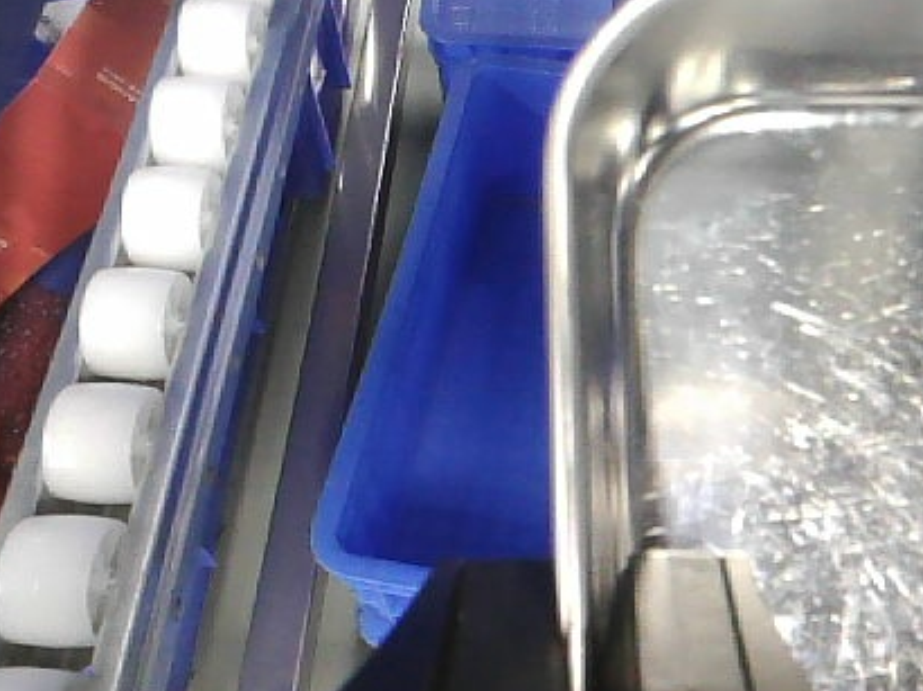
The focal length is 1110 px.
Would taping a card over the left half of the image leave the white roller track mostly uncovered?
no
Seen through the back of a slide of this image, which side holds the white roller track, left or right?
right
